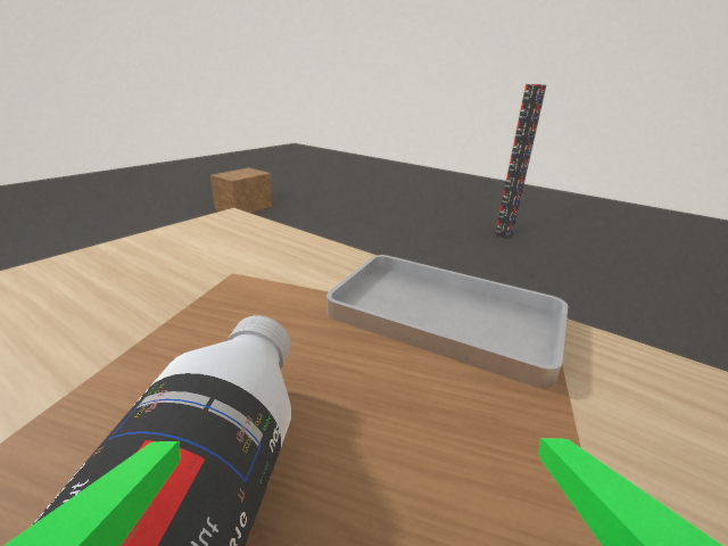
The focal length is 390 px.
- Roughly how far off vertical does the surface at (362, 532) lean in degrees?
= 90
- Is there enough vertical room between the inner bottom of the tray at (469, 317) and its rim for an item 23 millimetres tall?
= no
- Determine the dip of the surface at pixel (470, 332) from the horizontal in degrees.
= 0
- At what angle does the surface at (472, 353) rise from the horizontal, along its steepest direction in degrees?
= 89
